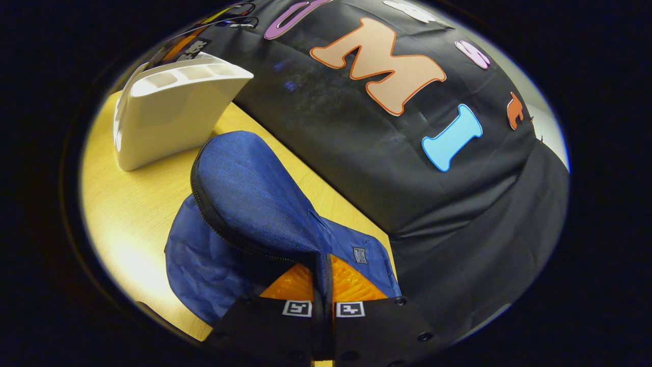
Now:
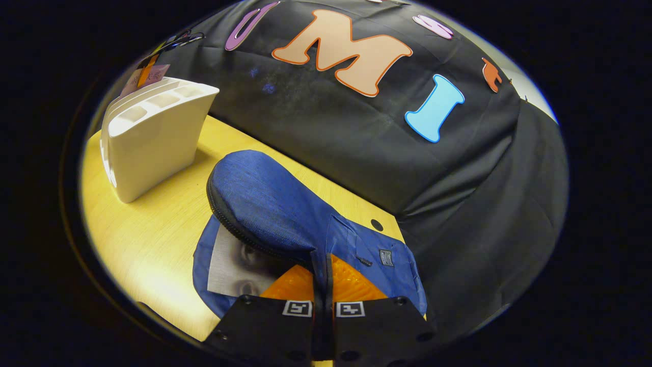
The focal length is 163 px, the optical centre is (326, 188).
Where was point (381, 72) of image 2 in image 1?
[410, 92]
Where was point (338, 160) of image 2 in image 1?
[347, 171]
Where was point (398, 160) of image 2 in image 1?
[404, 182]
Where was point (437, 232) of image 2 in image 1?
[425, 257]
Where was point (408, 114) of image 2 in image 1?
[426, 139]
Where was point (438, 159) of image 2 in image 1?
[443, 188]
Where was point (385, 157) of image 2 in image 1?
[393, 177]
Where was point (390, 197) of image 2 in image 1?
[388, 216]
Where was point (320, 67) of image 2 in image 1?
[353, 75]
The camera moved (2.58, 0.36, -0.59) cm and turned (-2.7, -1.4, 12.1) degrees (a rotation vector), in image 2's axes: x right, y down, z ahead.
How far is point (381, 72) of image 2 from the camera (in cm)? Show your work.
Same point in image 1: (410, 92)
Lens distortion: too large to triangulate
Depth by eye ≈ 36.9 cm
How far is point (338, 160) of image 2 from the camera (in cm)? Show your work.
Same point in image 1: (347, 171)
Lens distortion: small
With the camera's turn undone = (347, 171) rotated by (2.7, 1.4, -12.1) degrees = (346, 159)
Shift in x = 346 - 338 = 8 px, too small to triangulate
Depth by eye ≈ 56.9 cm
